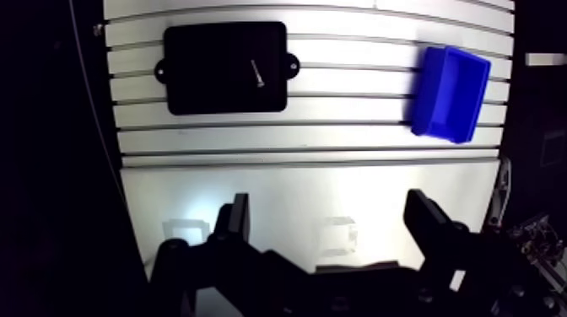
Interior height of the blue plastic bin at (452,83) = 0.072 meters
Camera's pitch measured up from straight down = 20 deg
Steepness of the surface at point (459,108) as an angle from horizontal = 80 deg
